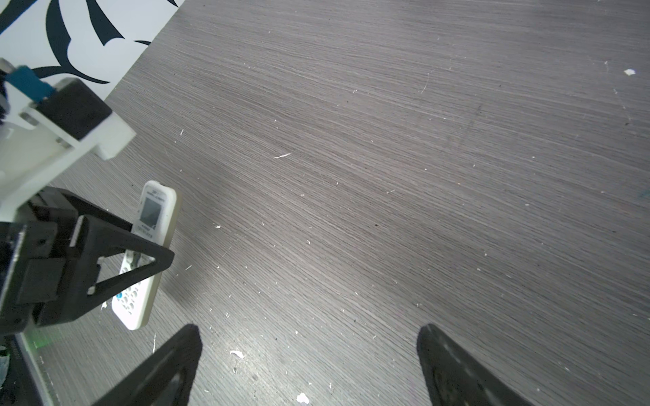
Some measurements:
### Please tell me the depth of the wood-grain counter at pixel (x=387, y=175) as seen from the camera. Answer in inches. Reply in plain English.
Along the camera's viewing axis, the wood-grain counter at pixel (x=387, y=175) is 9.8 in out.

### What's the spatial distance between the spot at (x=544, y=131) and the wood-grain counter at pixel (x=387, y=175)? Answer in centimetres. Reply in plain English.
The Euclidean distance from the spot at (x=544, y=131) to the wood-grain counter at pixel (x=387, y=175) measures 15.2 cm.

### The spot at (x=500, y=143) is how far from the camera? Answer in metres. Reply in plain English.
The spot at (x=500, y=143) is at a depth of 0.230 m.

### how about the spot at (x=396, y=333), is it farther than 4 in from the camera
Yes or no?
yes

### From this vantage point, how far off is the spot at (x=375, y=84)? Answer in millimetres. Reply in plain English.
The estimated depth of the spot at (x=375, y=84) from the camera is 294 mm.

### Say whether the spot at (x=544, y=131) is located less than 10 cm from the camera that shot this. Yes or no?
no

